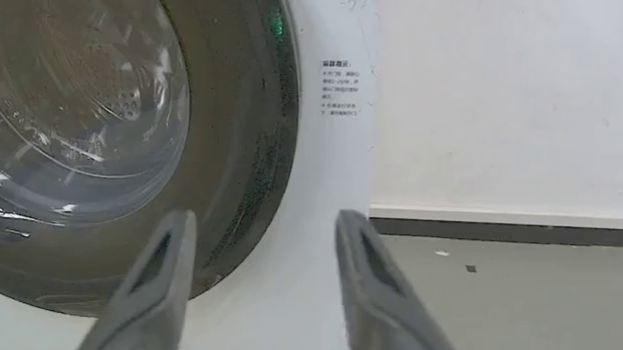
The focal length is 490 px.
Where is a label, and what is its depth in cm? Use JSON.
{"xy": [340, 78], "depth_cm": 40.1}
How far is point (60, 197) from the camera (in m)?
0.556
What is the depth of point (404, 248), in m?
1.021
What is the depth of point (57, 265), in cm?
52.6
